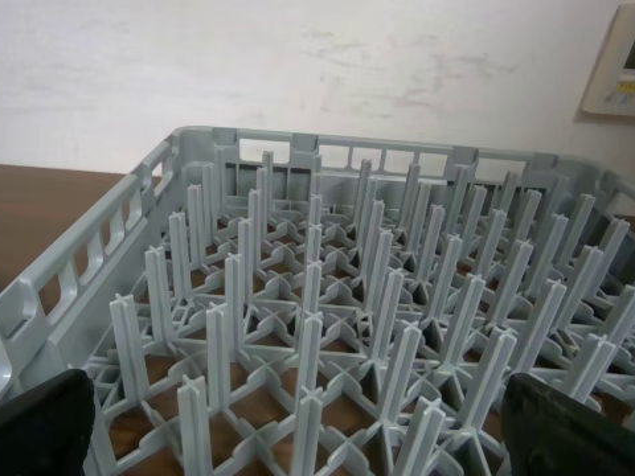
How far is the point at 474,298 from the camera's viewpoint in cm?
30.4

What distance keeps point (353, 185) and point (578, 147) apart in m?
0.33

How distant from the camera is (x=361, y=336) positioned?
34.2 cm

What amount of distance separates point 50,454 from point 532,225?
561 mm

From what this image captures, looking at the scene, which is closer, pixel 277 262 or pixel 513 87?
pixel 277 262

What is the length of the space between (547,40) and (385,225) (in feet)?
0.99

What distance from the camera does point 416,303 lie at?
40.0 cm

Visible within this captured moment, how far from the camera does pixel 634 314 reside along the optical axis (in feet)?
1.16

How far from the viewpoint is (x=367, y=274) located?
0.41 meters

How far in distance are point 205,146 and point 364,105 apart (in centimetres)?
21.6

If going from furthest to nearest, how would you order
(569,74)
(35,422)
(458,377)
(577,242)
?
(569,74) > (577,242) > (458,377) > (35,422)

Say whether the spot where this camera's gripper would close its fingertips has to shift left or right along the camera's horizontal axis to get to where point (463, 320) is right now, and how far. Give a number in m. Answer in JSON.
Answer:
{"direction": "right", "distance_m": 0.109}

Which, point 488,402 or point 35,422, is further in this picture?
point 488,402

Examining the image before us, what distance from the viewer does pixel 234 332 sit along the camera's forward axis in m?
0.32

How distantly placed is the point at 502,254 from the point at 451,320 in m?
0.21

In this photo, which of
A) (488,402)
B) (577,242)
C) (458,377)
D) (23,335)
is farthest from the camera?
(577,242)

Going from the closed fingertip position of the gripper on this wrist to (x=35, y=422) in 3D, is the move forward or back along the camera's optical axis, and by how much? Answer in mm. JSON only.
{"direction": "back", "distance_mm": 23}

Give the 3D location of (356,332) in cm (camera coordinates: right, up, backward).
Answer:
(3.1, -7.6, -34.6)

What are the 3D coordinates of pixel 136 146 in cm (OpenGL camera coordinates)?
(-26.0, 13.2, -60.3)

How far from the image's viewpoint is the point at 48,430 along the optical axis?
2.99 inches

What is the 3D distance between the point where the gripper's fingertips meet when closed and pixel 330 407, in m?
0.21

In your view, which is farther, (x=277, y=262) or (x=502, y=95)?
(x=502, y=95)

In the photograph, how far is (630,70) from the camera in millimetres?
546

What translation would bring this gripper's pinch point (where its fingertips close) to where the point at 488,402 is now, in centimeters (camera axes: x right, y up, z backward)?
(10.8, -6.5, -17.0)

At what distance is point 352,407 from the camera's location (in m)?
0.29

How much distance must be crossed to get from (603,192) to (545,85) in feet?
0.53

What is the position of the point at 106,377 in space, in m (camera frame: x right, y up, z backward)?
(-0.143, -0.094, -0.282)
